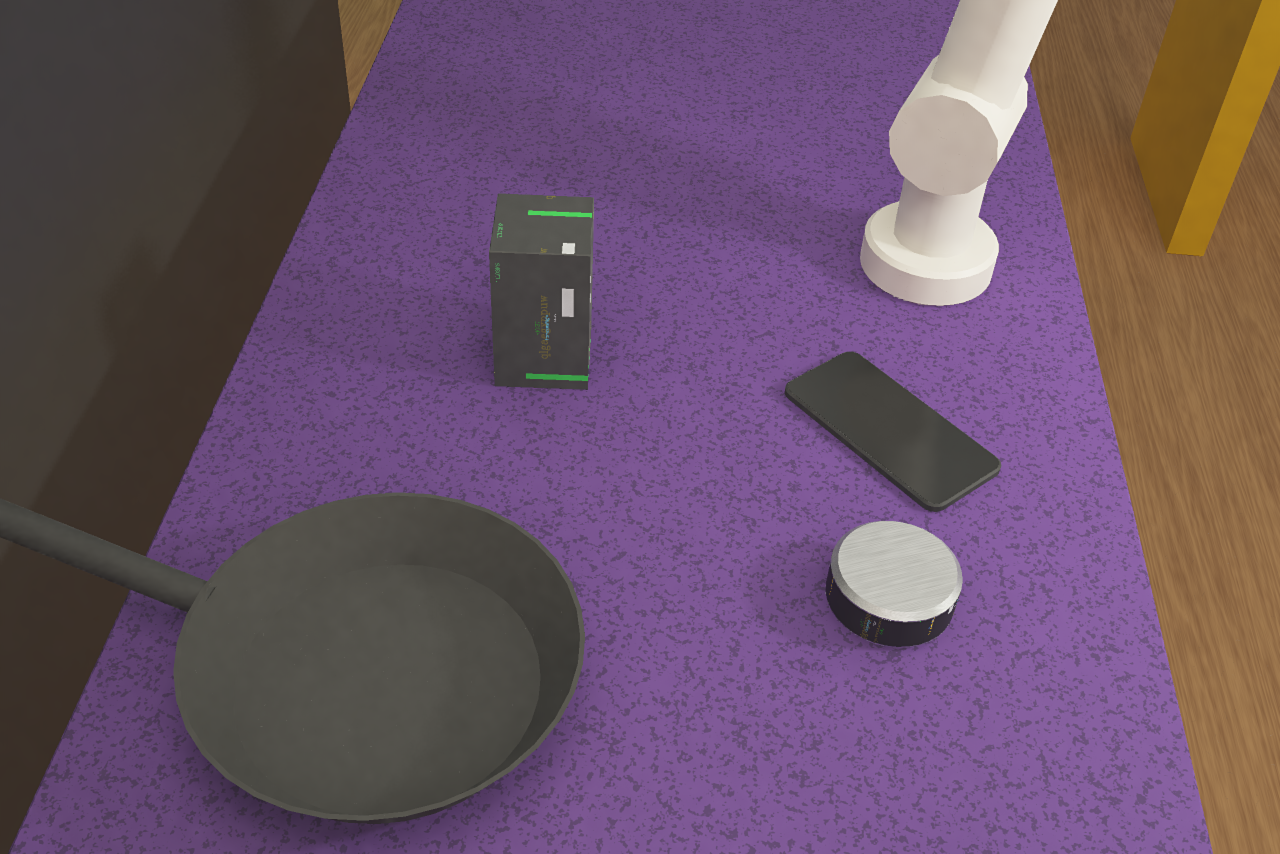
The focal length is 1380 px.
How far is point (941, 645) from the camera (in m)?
0.887
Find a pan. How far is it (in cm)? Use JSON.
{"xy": [360, 650], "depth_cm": 86.0}
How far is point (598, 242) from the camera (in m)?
1.187
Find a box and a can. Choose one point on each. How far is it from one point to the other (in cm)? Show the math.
Box: pixel (541, 290), depth ≈ 98.3 cm
Can: pixel (893, 584), depth ≈ 87.7 cm
Offset across the image ≈ 30.5 cm
Depth offset = 98.3 − 87.7 = 10.6 cm
Straight-line distance = √(offset across the image² + depth offset²) = √(30.5² + 10.6²) = 32.3 cm
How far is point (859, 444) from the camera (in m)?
1.007
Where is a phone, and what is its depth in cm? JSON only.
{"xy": [893, 431], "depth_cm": 101.8}
